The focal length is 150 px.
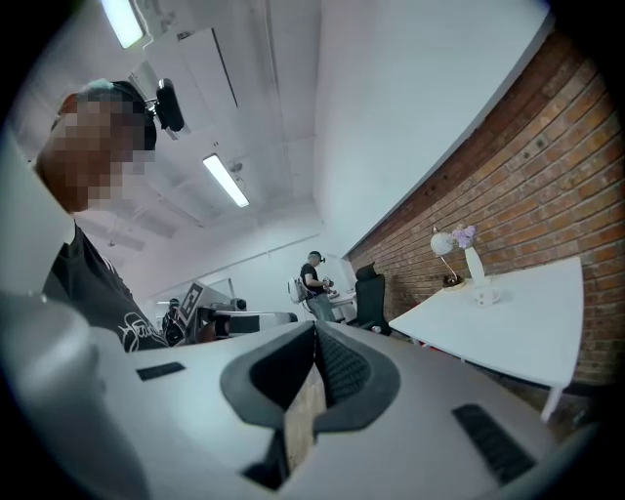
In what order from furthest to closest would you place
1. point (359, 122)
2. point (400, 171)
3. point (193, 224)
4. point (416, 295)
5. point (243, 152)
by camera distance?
point (193, 224) > point (243, 152) > point (416, 295) > point (359, 122) > point (400, 171)

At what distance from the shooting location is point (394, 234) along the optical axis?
1.394m

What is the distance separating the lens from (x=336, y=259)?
333.2 centimetres

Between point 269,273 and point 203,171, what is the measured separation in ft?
7.834

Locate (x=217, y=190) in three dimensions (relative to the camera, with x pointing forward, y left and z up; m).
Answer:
(2.461, 1.884, 1.136)

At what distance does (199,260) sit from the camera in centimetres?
319.2

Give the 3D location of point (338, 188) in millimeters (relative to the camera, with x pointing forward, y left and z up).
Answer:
(1965, -337, 845)

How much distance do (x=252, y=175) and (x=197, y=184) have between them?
3.328 ft

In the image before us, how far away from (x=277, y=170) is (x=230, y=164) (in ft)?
2.953

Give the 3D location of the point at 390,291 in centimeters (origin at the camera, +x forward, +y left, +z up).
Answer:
(181.3, -101.5, -56.6)

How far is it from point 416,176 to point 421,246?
598mm

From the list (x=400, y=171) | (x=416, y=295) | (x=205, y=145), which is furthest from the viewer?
(x=205, y=145)

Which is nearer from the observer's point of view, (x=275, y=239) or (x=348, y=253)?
(x=348, y=253)

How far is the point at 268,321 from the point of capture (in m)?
0.147

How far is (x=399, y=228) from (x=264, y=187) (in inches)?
102.98

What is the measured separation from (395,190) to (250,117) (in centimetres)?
191.2

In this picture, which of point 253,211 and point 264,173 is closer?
point 264,173

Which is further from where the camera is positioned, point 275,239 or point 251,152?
point 275,239

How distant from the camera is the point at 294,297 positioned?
6.722 ft

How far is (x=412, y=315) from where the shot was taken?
0.702m

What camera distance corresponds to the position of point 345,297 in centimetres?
254.2

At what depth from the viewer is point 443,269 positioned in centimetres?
88.6

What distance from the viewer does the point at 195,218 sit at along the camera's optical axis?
293.7 cm
